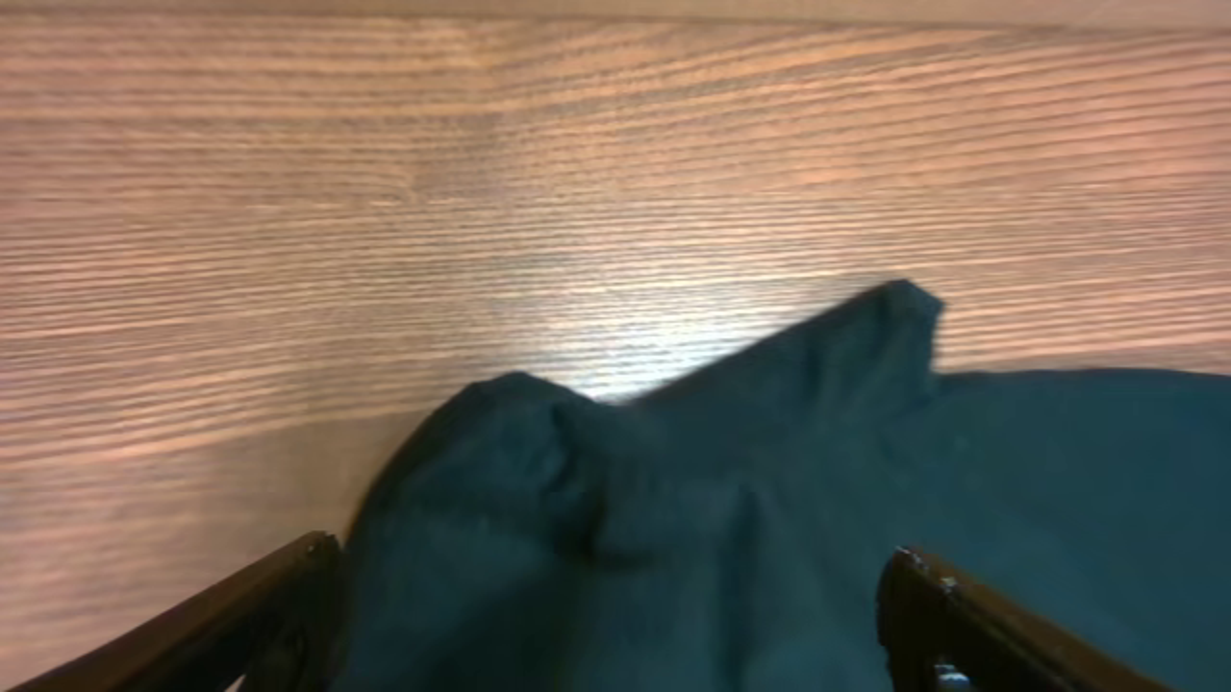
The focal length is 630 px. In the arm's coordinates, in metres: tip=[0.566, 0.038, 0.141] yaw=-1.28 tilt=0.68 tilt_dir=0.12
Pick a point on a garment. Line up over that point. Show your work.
Garment: at (635, 546)
Where the gripper would land: (562, 516)
Error right in the image ≈ 0.026 m
Error up in the image ≈ -0.010 m
Image right, in the arm's axes = (cos(yaw), sin(yaw)) = (cos(-1.28), sin(-1.28)) = (0.287, -0.958)
Image up, in the arm's axes = (-sin(yaw), cos(yaw)) = (0.958, 0.287)
Move = error right * image right + error up * image up = 0.026 * (0.287, -0.958) + (-0.010) * (0.958, 0.287) = (-0.002, -0.028) m
Goal = tip + move = (0.566, 0.038) + (-0.002, -0.028) = (0.564, 0.010) m
Distance to move = sqrt((-0.002)^2 + (-0.028)^2) = 0.028 m
Lined up already (within 0.02 m)? 0.028 >= 0.02, so no
